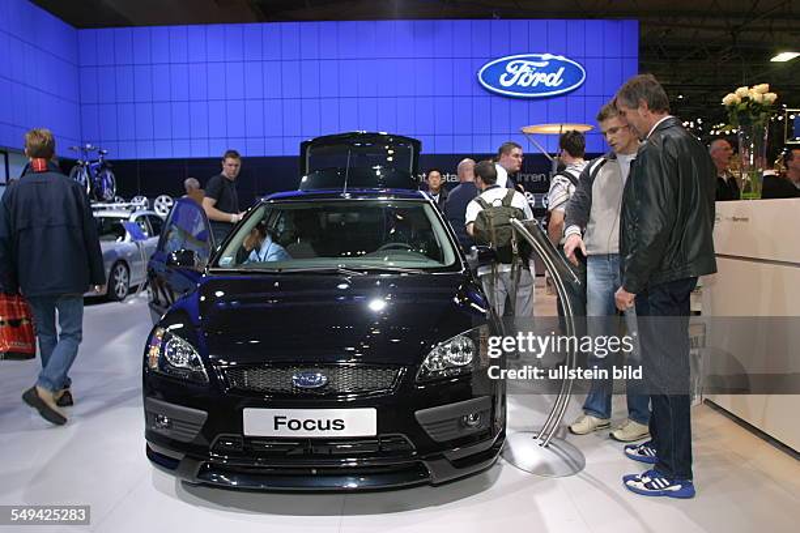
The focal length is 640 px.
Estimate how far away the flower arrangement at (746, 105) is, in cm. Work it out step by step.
Opposite edges: (721, 104), (777, 104)
True span ≈ 29.7 cm
Span in the image = 777 - 721 = 56 px
Distance from the camera = focal length * true span / span in the image = 640 * 29.7 / 56 = 339.4 cm
